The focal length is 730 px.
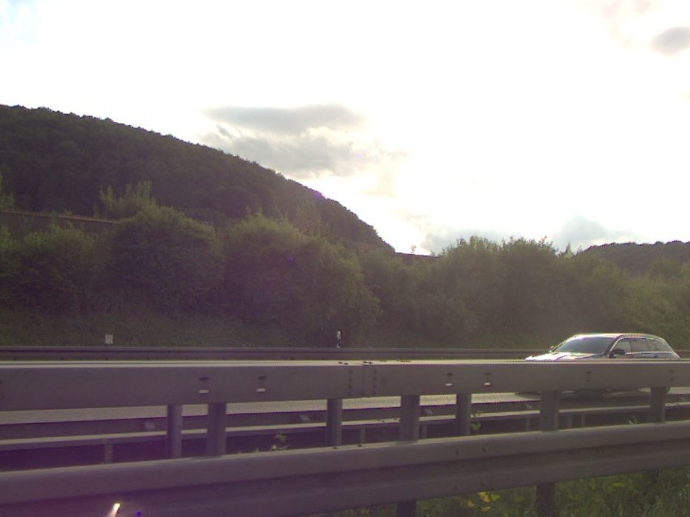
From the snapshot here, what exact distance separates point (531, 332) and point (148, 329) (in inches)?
858

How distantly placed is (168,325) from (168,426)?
22.5 m

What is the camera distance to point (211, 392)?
139 inches

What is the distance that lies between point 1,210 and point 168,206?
6337 mm

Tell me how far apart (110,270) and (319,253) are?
28.0ft

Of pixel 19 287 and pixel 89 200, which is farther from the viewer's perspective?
pixel 89 200

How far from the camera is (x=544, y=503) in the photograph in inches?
214

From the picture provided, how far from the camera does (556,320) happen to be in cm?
4150

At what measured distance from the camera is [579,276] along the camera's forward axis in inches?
1655

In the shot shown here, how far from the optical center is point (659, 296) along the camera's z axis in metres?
51.4

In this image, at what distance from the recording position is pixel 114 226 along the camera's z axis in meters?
26.7

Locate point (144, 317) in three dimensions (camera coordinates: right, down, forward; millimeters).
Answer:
(-7405, 2065, 26299)

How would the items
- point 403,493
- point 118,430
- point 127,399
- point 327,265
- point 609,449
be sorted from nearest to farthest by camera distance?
point 127,399
point 403,493
point 118,430
point 609,449
point 327,265

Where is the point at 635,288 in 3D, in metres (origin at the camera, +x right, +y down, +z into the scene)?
(18.87, 2.05, 51.71)

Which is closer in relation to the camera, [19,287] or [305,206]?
[19,287]

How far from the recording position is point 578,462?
4.94 m

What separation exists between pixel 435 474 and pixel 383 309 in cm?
2912

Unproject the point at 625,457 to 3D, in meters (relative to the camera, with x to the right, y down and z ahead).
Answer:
(1.90, 1.33, 5.28)

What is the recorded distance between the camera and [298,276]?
97.5ft

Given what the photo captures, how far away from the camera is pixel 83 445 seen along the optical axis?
4486 mm

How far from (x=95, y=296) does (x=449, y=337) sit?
16.5 metres

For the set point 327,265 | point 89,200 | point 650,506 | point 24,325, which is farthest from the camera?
point 89,200

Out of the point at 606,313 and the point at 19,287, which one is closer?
the point at 19,287
